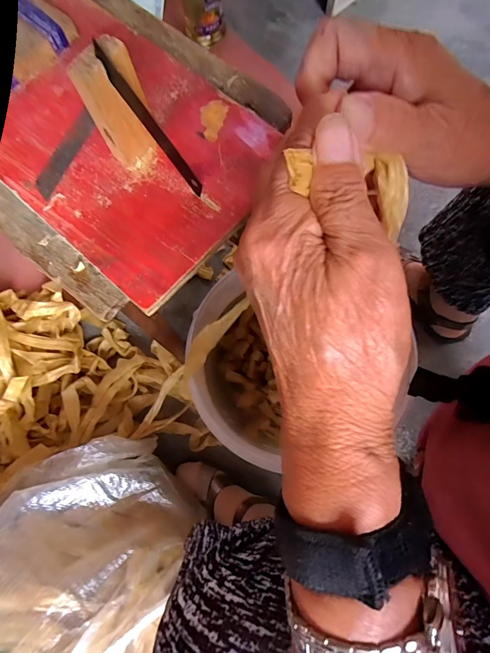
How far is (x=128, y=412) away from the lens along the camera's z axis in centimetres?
64.6

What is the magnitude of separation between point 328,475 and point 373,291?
66 millimetres

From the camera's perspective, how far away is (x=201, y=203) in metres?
0.266

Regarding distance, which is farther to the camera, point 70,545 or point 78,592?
point 70,545

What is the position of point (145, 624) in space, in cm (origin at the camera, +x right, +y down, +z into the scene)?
(-10.0, 30.0, 37.3)

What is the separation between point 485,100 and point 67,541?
1.782 feet

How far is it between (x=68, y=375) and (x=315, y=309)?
628mm

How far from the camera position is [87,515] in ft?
1.534

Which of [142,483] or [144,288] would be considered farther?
[142,483]

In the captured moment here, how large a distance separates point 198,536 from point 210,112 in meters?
0.376

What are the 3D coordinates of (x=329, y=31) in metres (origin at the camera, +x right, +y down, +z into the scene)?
(0.038, -0.131, 0.165)

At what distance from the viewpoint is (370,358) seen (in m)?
0.126

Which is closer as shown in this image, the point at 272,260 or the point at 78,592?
the point at 272,260

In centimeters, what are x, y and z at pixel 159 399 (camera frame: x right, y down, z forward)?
(-14.4, 12.3, 62.3)

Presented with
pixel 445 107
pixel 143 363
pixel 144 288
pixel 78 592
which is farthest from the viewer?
pixel 143 363

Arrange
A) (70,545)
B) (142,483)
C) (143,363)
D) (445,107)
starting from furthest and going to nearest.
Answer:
(143,363), (142,483), (70,545), (445,107)

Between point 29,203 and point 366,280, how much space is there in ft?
0.868

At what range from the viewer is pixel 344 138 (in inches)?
5.29

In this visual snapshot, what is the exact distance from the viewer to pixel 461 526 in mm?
270

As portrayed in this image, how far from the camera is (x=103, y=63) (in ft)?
0.698

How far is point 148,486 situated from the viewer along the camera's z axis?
19.95 inches

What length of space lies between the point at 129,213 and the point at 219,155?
0.262 feet

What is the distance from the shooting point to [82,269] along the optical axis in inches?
10.67
